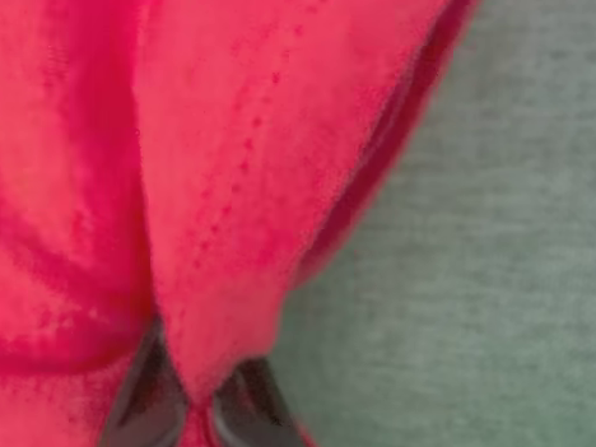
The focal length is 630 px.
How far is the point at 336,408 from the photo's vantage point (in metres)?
0.103

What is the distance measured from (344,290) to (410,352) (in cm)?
1.4

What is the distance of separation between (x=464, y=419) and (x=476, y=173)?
0.124ft

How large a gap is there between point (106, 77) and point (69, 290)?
35 millimetres

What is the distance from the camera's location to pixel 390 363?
0.101 m

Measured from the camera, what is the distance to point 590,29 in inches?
3.64

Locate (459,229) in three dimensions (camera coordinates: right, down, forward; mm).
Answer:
(23, 1, 97)

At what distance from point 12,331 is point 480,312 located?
0.077 m

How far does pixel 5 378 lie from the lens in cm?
10.2

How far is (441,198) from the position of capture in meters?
0.097

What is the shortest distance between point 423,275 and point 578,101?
3.1cm

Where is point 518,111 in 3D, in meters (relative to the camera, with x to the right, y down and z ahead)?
(0.030, -0.015, 0.094)

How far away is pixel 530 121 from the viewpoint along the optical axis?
3.72 inches

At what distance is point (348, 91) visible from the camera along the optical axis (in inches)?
3.20

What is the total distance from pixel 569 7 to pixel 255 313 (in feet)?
0.191

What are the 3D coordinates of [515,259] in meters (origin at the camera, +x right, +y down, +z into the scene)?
(0.031, 0.005, 0.097)

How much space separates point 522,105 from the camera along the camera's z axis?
0.094 metres

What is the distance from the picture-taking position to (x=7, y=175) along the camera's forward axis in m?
0.099
